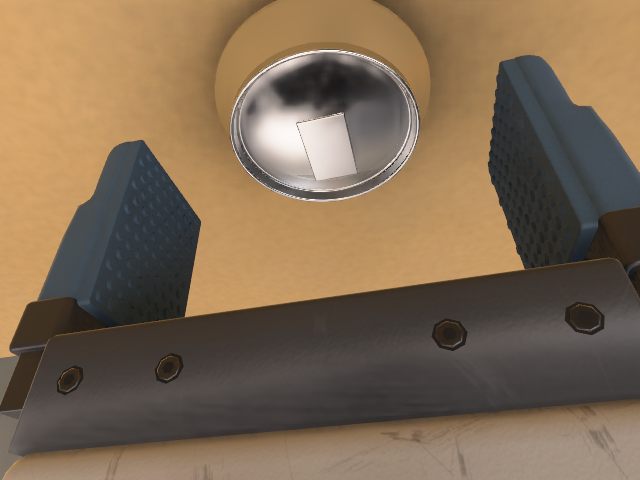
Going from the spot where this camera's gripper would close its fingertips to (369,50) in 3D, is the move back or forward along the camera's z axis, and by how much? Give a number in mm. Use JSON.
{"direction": "back", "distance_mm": 20}

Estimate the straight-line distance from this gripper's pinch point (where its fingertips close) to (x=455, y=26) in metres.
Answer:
0.055

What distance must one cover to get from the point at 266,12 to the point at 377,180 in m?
0.059

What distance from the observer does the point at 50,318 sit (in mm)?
88

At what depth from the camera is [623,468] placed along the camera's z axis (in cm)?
4.8

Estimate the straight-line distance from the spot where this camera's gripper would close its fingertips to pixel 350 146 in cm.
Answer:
0.9

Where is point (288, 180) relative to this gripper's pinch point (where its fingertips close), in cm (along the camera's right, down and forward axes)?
(-1.2, 0.6, 1.4)

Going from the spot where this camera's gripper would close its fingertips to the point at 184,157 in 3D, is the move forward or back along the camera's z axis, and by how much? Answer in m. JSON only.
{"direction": "forward", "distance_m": 0.040}

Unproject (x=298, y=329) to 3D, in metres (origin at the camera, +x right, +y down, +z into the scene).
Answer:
(-0.003, 0.014, 0.068)

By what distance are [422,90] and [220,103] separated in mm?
59

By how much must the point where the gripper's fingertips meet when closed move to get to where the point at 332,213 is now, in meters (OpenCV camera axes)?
(0.004, 0.013, 0.070)

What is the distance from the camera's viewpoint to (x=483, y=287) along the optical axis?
6.5 centimetres

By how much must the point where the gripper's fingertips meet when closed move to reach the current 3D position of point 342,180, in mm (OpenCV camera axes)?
(6, 6, 15)

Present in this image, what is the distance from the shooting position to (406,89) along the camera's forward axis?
0.374 ft

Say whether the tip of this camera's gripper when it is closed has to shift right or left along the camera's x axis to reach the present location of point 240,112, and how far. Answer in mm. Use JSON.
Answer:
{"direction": "left", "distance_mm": 23}

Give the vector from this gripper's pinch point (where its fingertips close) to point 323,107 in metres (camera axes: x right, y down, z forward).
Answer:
(0.000, -0.012, -0.008)

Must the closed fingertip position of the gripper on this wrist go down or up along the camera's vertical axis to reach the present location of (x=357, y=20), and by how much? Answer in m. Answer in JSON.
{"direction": "up", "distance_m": 0.030}

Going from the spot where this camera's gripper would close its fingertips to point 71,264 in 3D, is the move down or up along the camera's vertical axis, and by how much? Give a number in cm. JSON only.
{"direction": "down", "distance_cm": 3.1}

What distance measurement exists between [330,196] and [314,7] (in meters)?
0.058

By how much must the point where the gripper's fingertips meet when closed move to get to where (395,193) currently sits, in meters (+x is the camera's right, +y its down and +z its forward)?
(0.031, 0.005, 0.060)
